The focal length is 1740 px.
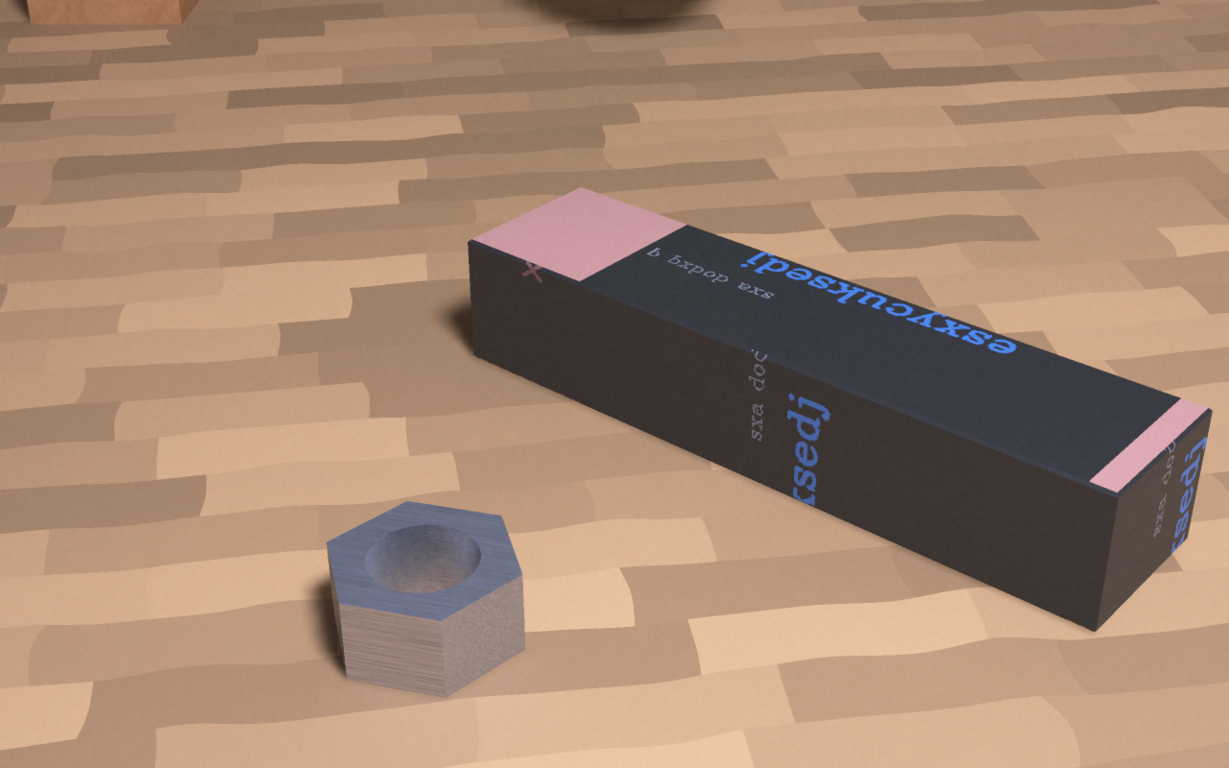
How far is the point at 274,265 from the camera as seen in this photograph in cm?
53.5

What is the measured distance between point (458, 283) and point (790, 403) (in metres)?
0.147

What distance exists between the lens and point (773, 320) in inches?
16.77

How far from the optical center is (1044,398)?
1.290 feet

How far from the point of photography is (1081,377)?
1.316ft

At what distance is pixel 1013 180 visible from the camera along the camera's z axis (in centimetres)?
58.8

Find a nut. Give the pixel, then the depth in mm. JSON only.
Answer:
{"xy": [427, 624], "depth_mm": 352}

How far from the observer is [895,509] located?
1.320 feet

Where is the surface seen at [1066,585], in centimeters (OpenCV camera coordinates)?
(9.8, 4.4, 37.8)

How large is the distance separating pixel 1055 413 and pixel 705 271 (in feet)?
0.338

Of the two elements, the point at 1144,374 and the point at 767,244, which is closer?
the point at 1144,374

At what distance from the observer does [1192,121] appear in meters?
0.632

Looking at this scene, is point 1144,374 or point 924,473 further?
point 1144,374

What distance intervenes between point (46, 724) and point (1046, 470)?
0.703 feet

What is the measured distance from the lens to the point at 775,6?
74.7cm

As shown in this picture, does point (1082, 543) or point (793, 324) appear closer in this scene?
point (1082, 543)

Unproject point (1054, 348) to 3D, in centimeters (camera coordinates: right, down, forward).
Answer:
(12.3, -1.0, 48.7)

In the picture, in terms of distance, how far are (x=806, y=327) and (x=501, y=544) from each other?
0.324 ft
